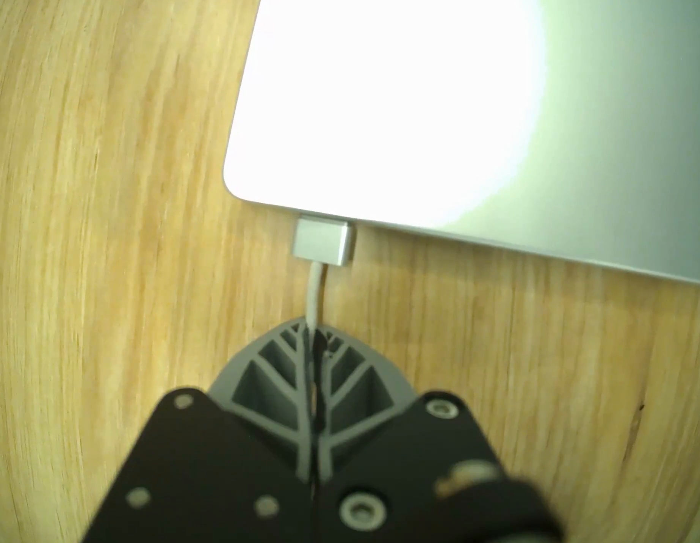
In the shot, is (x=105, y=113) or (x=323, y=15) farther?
(x=105, y=113)

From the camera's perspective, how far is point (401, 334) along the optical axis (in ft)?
0.401

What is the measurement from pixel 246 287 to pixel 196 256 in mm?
21

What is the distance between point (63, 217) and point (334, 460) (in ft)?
0.441

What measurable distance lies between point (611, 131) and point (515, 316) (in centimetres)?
6.2

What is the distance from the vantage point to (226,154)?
97mm

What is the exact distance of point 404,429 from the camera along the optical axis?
73 millimetres

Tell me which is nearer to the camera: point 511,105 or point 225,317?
point 511,105

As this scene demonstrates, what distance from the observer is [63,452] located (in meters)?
0.132

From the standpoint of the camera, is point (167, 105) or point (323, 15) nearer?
point (323, 15)

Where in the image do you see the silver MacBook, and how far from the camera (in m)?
(459, 69), 0.096 m

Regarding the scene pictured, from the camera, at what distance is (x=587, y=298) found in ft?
0.390

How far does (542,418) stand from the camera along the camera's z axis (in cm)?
12.2

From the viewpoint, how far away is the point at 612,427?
0.397ft

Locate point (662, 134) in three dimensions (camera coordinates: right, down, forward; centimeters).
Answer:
(9.3, -3.8, 9.6)

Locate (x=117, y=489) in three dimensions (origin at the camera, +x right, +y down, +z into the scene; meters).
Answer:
(-0.038, 0.038, 0.055)

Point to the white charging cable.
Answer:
[314, 296]

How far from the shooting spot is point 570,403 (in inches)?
4.77

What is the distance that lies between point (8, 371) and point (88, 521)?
0.073m
